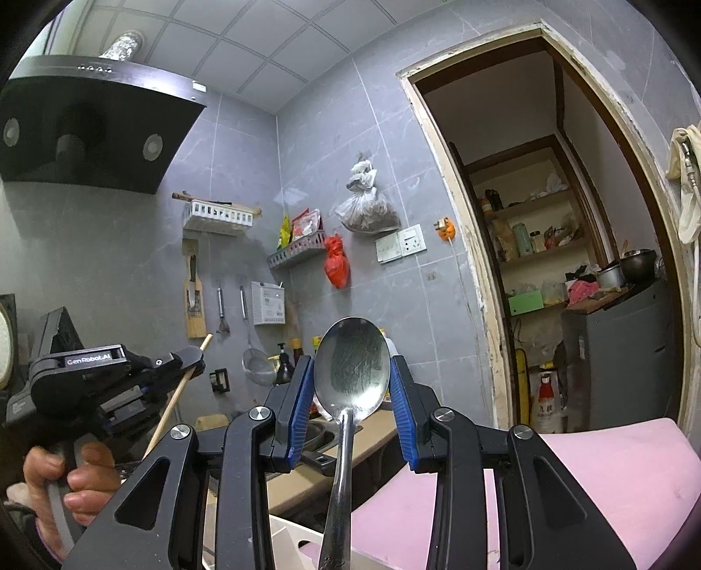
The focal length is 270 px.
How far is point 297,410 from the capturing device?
0.085 m

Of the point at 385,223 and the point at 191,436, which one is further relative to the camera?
the point at 385,223

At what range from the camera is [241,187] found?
3.486ft

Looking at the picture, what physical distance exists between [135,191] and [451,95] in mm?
1706

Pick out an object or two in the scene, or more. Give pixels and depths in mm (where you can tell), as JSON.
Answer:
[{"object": "metal spoon", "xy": [351, 373], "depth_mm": 115}, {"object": "white container", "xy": [285, 544]}]

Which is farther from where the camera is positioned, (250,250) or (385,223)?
(250,250)

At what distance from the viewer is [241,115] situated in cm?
112.8

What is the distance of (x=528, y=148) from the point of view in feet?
4.972

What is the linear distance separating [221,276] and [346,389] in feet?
3.047

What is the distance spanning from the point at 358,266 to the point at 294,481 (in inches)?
28.50

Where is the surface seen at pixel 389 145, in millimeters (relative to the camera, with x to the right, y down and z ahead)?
(154, -540, 880)

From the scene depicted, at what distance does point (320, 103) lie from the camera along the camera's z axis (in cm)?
110.9

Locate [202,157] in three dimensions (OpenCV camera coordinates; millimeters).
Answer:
(-618, -575, 917)

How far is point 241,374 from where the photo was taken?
2.869ft

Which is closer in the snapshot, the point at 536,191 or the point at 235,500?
the point at 235,500

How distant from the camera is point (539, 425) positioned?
3.894ft

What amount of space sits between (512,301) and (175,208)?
76.84 inches

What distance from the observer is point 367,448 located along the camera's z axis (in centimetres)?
51.3
